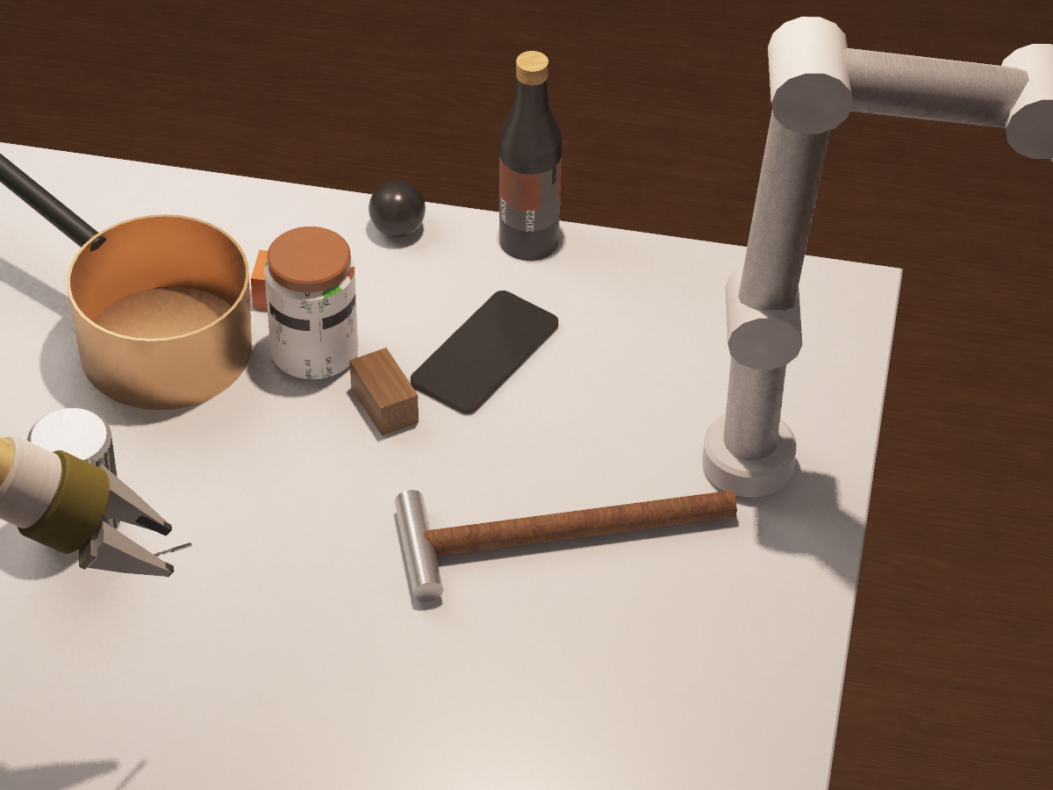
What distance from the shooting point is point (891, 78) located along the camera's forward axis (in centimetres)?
228.2

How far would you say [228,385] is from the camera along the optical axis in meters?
2.694

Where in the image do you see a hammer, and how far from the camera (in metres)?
[537,529], 2.548 metres

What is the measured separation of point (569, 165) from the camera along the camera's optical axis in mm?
4319

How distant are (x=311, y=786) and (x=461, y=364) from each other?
499mm

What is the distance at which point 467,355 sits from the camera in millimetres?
2717

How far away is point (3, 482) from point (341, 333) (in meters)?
0.539

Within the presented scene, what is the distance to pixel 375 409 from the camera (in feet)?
8.683

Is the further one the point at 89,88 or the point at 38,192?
the point at 89,88

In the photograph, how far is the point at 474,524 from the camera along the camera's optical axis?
255.1cm

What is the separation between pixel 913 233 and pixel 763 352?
5.901 ft

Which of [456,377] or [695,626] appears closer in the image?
[695,626]

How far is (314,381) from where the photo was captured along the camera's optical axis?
2.702 meters

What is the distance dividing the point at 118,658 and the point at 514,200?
2.023 ft

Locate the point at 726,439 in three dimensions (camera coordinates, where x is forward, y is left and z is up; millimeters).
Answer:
(2598, -182, -40)

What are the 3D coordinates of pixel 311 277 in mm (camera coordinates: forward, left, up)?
(2612, 197, 108)

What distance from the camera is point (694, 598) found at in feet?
8.286

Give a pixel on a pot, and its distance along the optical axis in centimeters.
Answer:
(152,302), 276.7 centimeters

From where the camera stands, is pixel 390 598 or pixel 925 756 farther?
pixel 925 756
